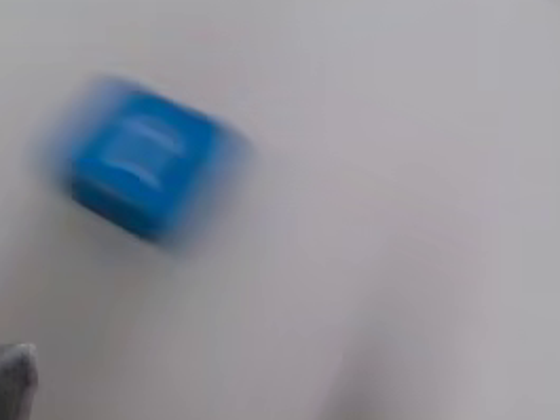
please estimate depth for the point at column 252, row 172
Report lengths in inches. 7.7
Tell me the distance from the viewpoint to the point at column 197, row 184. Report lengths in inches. 7.3
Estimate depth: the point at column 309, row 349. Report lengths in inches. 6.8
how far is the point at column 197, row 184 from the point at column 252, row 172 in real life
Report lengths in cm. 1.6
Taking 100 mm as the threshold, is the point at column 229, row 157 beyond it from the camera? yes
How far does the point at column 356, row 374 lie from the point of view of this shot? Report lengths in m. 0.170
